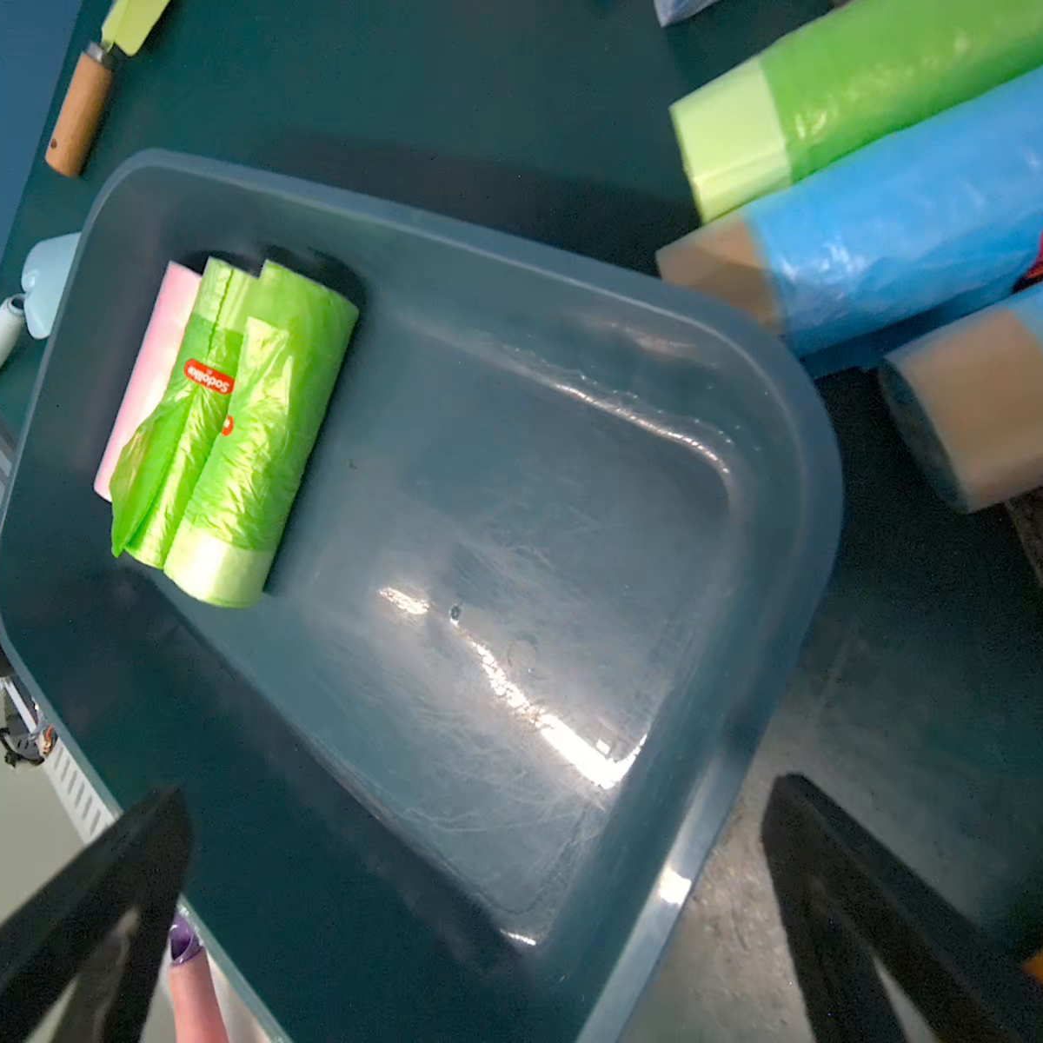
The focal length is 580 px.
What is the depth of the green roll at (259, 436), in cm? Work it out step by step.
Actual size ≈ 14.6 cm
Edges: (203, 601), (312, 281)
Apparent size = √((312 - 203)² + (601 - 281)²) = 338 px
Distance = focal length × actual size / apparent size = 580 × 14.6 / 338 = 25.1 cm
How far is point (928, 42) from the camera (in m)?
0.156
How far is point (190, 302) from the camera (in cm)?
30.0
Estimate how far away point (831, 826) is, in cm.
8.2
